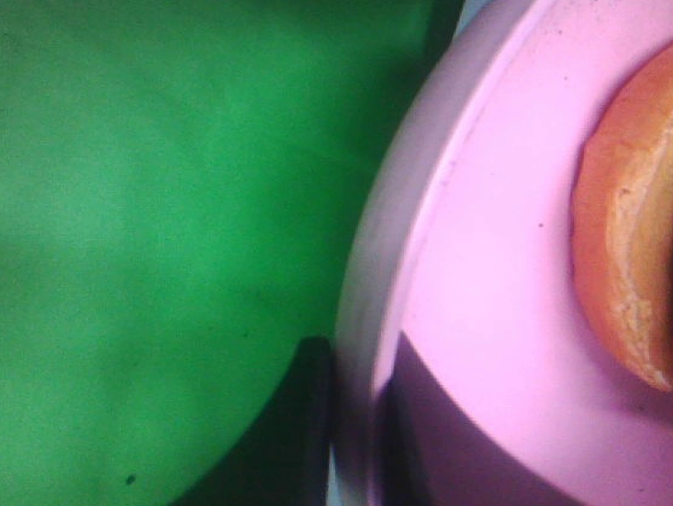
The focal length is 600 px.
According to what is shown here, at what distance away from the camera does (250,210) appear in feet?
0.635

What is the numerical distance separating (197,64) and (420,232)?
0.110 meters

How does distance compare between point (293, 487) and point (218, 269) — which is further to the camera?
point (218, 269)

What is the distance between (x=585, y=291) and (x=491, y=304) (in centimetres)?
2.8

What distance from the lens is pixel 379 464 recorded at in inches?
3.30

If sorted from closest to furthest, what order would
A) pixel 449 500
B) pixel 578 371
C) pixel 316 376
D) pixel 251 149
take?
pixel 449 500
pixel 316 376
pixel 578 371
pixel 251 149

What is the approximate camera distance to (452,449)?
80 millimetres

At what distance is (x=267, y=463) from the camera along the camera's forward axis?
0.242 ft

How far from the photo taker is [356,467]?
9.7 centimetres

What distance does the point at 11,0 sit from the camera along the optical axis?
0.468 ft

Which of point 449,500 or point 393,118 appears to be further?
point 393,118

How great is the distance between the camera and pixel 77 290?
0.550 ft

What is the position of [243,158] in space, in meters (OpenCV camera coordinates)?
(-0.029, -0.030, 0.188)

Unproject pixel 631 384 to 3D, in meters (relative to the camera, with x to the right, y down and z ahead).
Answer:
(0.077, 0.034, 0.161)

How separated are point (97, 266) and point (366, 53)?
112 mm

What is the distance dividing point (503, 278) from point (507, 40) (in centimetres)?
6.2

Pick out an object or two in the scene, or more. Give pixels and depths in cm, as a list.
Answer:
- pink plate (495, 256): 13.4 cm

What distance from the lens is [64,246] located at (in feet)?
0.535
